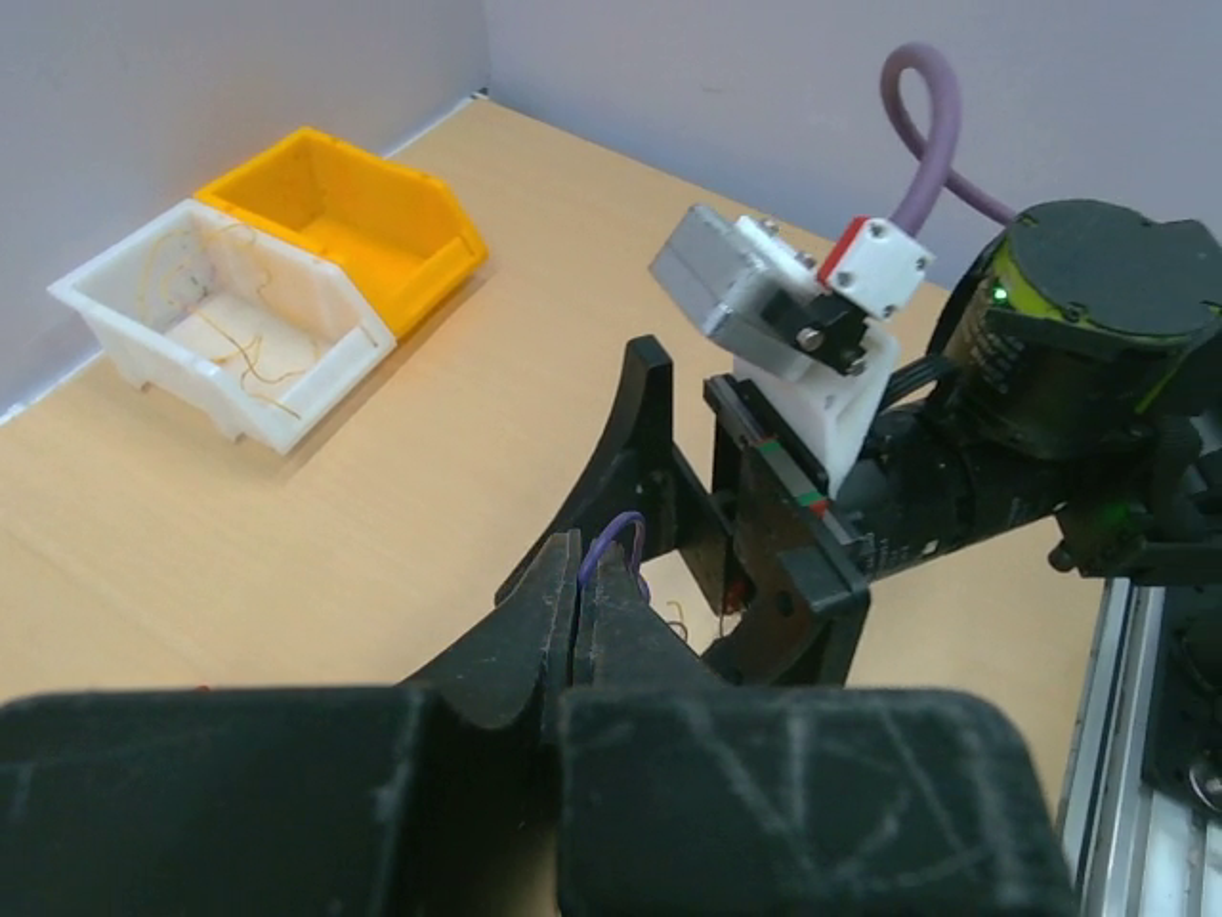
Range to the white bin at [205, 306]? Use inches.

Its depth is about 22.8 inches.

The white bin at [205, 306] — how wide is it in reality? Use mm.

Something like 134 millimeters.

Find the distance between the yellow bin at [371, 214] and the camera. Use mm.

I'd say 628 millimeters.

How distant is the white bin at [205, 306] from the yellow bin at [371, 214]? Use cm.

Looks like 15.2 centimeters.

